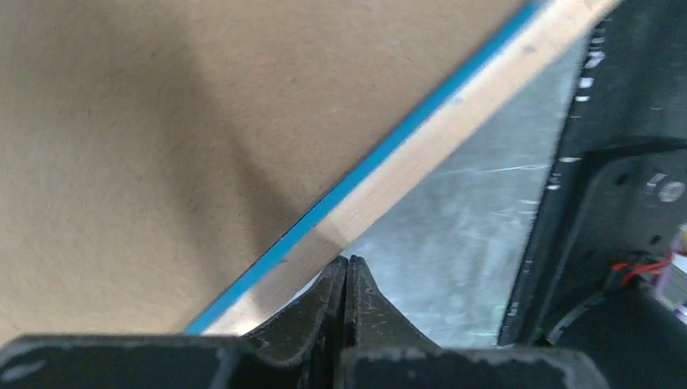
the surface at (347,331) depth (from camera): 0.082 m
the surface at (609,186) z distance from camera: 0.169 m
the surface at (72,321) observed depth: 0.145 m
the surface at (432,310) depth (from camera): 0.196 m
